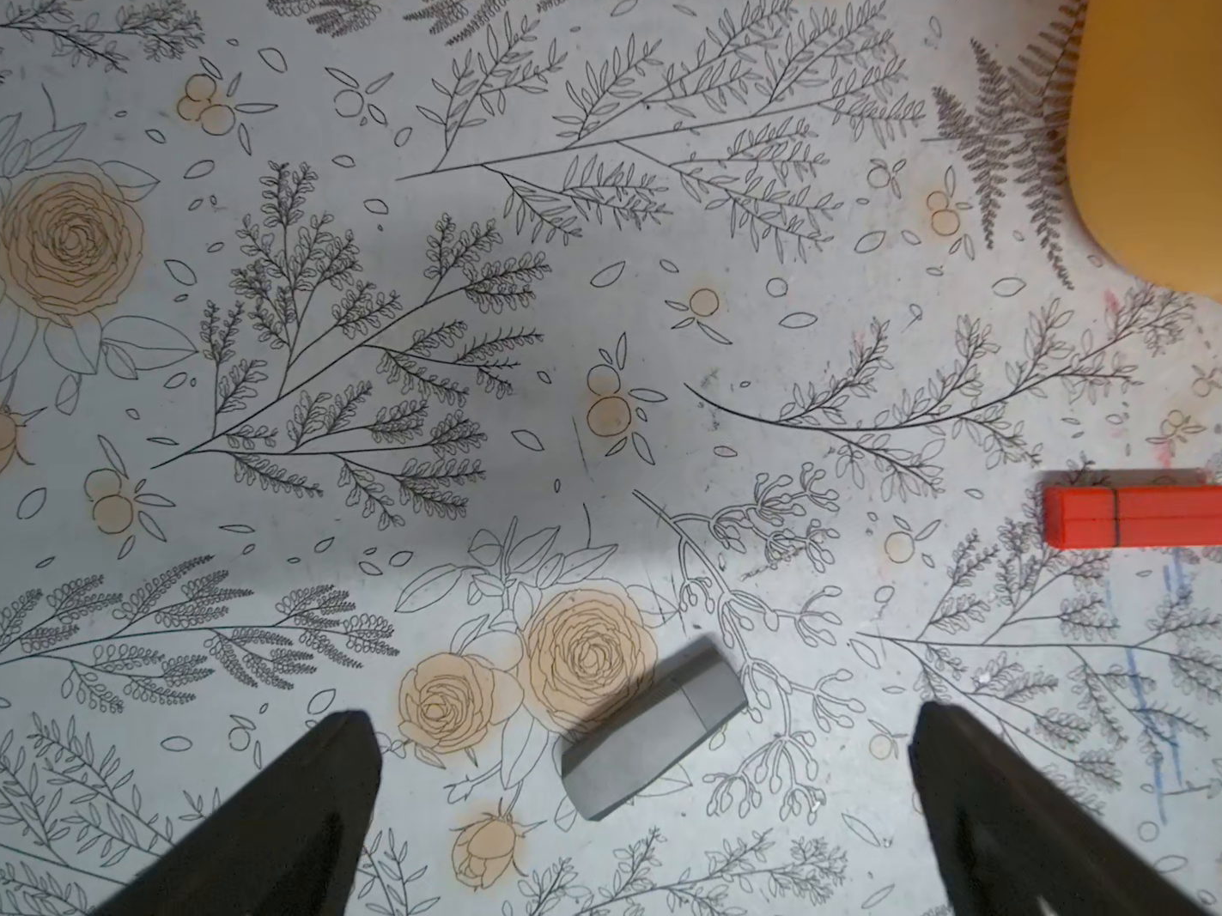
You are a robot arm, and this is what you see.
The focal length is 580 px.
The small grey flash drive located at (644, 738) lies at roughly 15.8 cm from the camera.
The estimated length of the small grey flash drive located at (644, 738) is 5.4 cm.
